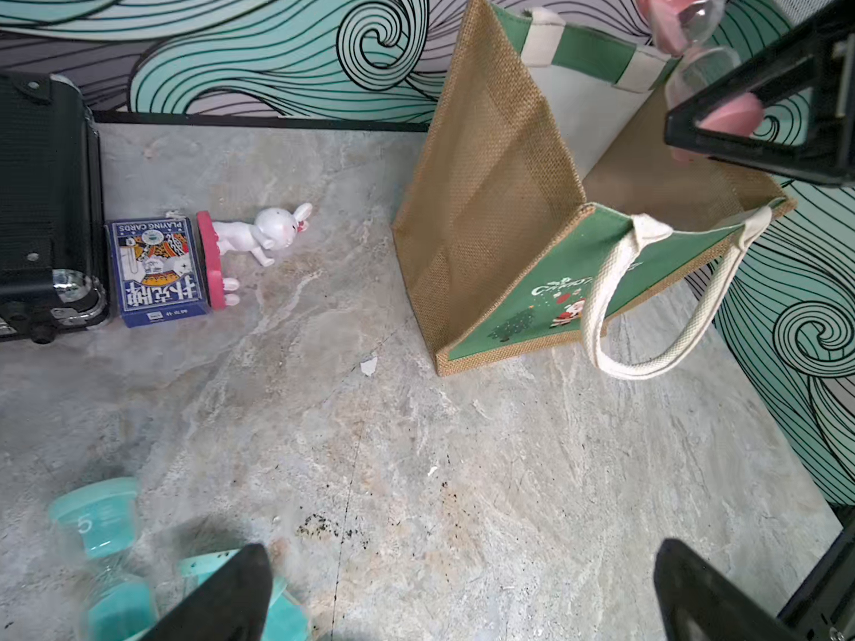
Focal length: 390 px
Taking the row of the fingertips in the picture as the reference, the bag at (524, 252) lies above it.
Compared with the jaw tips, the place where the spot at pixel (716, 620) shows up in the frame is lower.
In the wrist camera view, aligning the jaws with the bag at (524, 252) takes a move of 4.5cm to the right and 1.4cm up.
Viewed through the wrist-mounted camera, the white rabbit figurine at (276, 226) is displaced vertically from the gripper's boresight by 0.9cm up.
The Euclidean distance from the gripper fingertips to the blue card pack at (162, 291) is 34.8cm.
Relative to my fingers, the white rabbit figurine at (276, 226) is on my left.
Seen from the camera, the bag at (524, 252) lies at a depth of 27.3cm.
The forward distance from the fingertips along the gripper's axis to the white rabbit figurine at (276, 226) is 30.8cm.
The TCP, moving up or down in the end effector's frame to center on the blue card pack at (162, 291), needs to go 2.6cm down.
